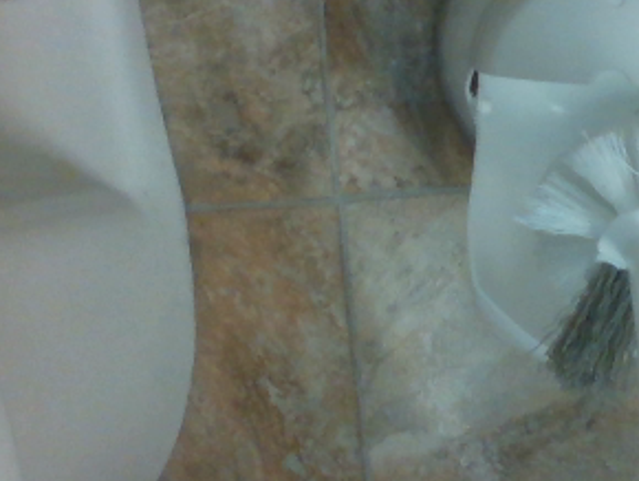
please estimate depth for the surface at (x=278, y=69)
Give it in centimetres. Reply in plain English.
The surface at (x=278, y=69) is at a depth of 63.7cm.
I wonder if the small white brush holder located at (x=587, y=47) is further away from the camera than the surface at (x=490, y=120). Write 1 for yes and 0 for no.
0
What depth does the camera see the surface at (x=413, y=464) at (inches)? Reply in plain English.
Along the camera's viewing axis, the surface at (x=413, y=464) is 26.2in out.
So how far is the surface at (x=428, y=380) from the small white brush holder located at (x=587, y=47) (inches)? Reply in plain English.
The Euclidean distance from the surface at (x=428, y=380) to the small white brush holder located at (x=587, y=47) measures 9.9in.
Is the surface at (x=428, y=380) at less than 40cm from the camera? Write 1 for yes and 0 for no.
0
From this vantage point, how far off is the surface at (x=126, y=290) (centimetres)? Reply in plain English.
The distance between the lens and the surface at (x=126, y=290) is 61.9cm.
